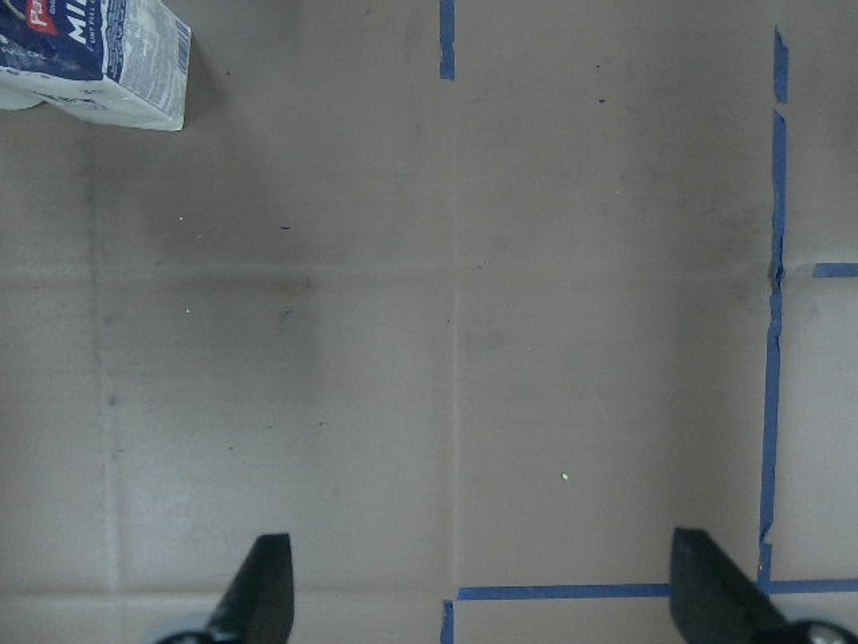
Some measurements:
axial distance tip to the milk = 17.1 cm.
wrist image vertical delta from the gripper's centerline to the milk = 17.4 cm up.
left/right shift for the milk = 18.4 cm left.
